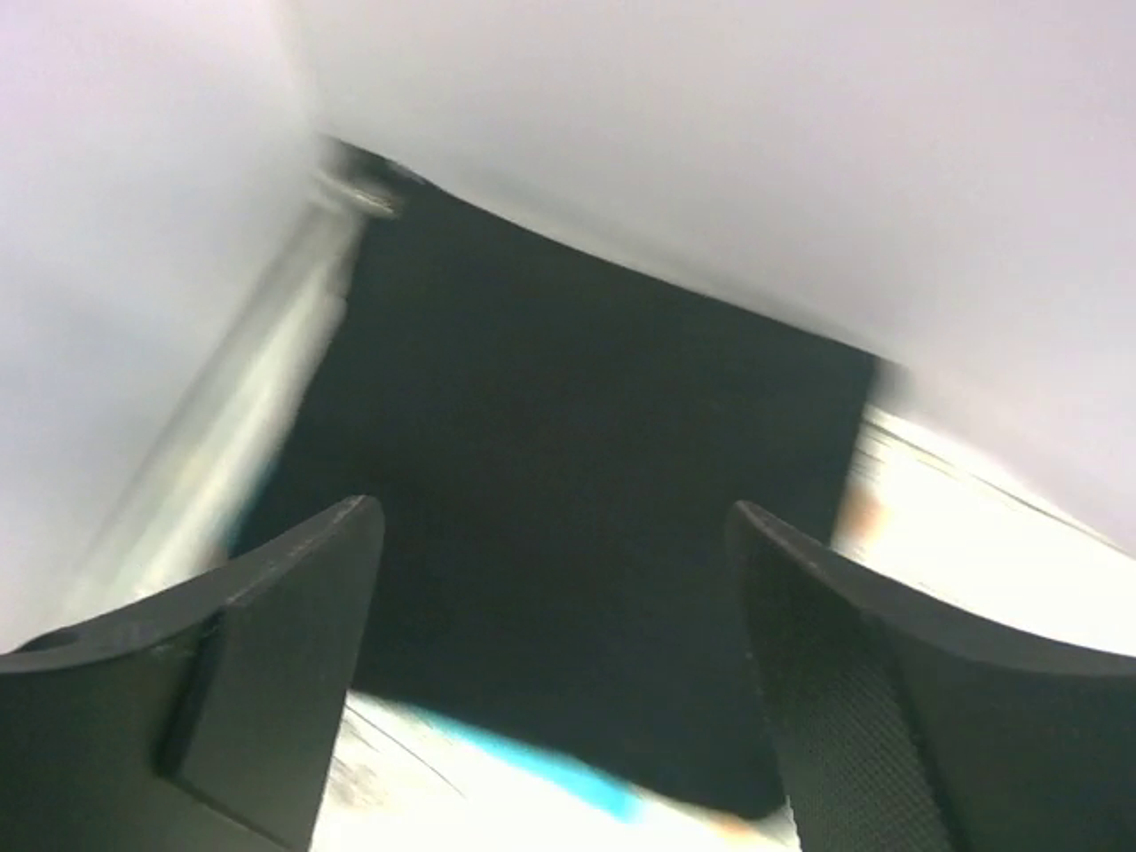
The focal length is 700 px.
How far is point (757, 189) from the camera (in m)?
0.26
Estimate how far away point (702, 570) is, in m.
0.32
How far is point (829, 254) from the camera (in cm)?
27.3
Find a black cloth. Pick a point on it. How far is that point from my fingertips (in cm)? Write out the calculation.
Where the fingertips would meet: at (547, 516), depth: about 14.9 cm
Black cloth: at (554, 416), depth: about 33.4 cm
Forward = object depth - fingertip depth = 33.4 - 14.9 = 18.5 cm
Right of the fingertips: about 0.2 cm
Down from the fingertips: about -2.6 cm
Straight-line distance = sqrt(forward^2 + right^2 + down^2) = sqrt(18.5^2 + 0.2^2 + (-2.6)^2) = 18.7 cm
